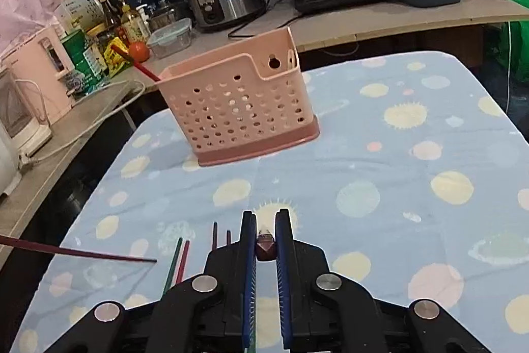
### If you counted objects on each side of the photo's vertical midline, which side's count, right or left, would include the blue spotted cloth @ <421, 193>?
right

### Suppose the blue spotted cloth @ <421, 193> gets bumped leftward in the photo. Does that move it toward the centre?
yes

